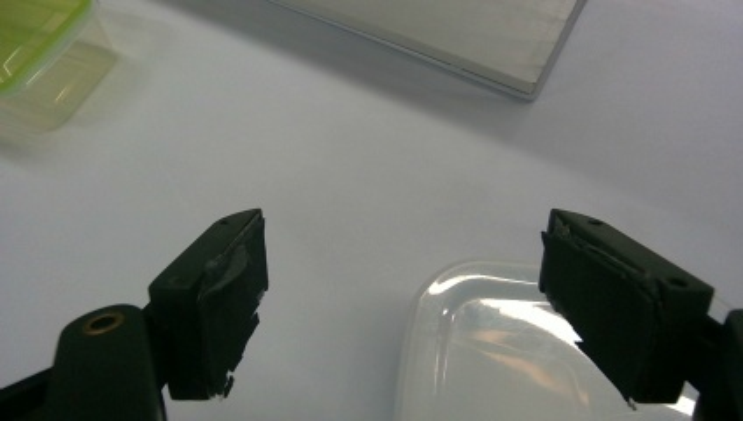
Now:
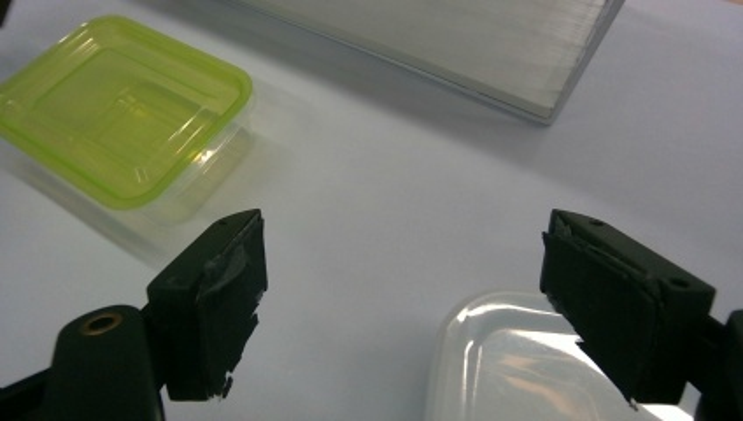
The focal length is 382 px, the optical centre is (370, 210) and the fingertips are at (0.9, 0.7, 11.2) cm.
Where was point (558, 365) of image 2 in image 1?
[534, 337]
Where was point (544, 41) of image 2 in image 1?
[527, 15]
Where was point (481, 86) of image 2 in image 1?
[464, 63]
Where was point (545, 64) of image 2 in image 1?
[529, 38]
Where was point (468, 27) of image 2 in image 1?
[451, 2]
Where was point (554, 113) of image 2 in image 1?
[537, 88]
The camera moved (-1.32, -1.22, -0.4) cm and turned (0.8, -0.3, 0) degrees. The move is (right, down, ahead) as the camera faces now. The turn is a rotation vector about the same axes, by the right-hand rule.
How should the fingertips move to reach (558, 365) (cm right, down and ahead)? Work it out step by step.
In image 1: (534, 337)
Lens distortion: small
Corrected for the turn = (534, 337) rotated by (-0.8, 0.3, 0) degrees = (537, 343)
Disparity in y = 343 - 365 = -22 px
Pixels from centre = 343 - 210 = 133 px
Depth = (focal length · move down - pixels from centre · move ahead) / disparity = (382 · (-1.22) - 133 · (-0.4)) / (-22) = (-466.04 - (-53.2)) / (-22) = -412.84 / (-22) = 18.8 cm
Right of the camera = (x - centre x) · depth / focal length = (558 - 370) · 18.8 / 382 = 9.3 cm
Down from the camera = (y - centre y) · depth / focal length = (365 - 210) · 18.8 / 382 = 7.6 cm
From the fingertips = (right, down, depth) - fingertips = (9.3, 7.6, 18.8) - (0.9, 0.7, 11.2) = (8.4, 6.9, 7.6) cm
Between the fingers? no
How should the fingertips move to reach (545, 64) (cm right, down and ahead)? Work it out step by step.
In image 1: (529, 38)
Lens distortion: small
Corrected for the turn = (529, 38) rotated by (-0.8, 0.3, 0) degrees = (530, 44)
Disparity in y = 44 - 64 = -20 px
Pixels from centre = 44 - 210 = -166 px
Depth = (focal length · move down - pixels from centre · move ahead) / disparity = (382 · (-1.22) - (-166) · (-0.4)) / (-20) = (-466.04 - 66.4) / (-20) = -532.44 / (-20) = 26.6 cm
Right of the camera = (x - centre x) · depth / focal length = (545 - 370) · 26.6 / 382 = 12.2 cm
Down from the camera = (y - centre y) · depth / focal length = (64 - 210) · 26.6 / 382 = -10.2 cm
From the fingertips = (right, down, depth) - fingertips = (12.2, -10.2, 26.6) - (0.9, 0.7, 11.2) = (11.3, -10.9, 15.4) cm
Between the fingers? no
